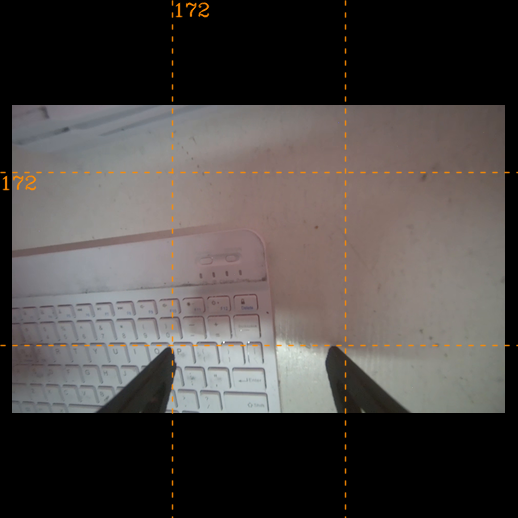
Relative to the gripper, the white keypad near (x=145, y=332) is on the left.
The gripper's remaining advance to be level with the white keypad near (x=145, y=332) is 2.6 cm.
